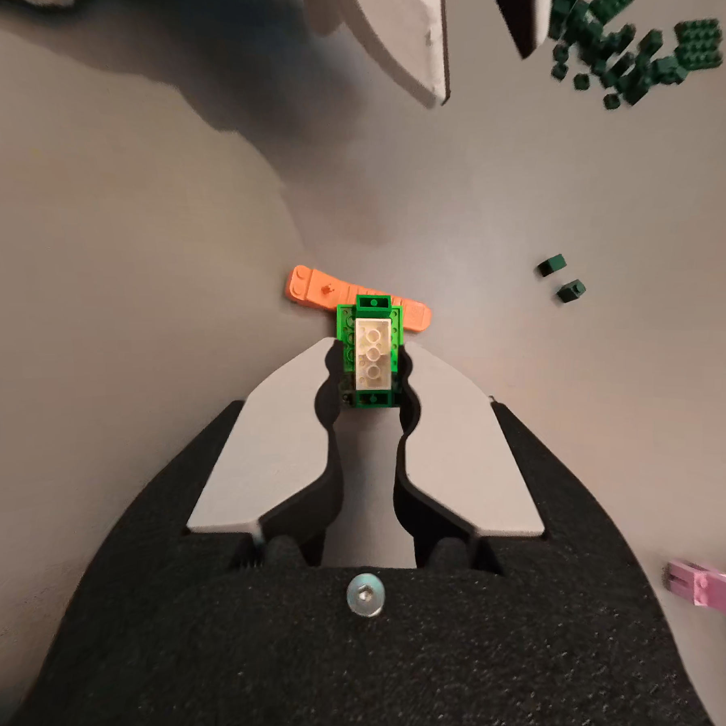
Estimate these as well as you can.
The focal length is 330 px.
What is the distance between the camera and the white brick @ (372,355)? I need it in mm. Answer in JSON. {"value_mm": 147}
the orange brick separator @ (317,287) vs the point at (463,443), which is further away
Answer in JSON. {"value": "orange brick separator @ (317,287)"}
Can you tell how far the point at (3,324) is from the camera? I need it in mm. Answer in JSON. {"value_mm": 144}
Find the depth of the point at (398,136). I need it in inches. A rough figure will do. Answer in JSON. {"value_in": 7}
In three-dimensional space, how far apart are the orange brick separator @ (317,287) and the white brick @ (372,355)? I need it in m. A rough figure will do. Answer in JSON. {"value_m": 0.04}
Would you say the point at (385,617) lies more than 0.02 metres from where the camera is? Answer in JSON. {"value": true}
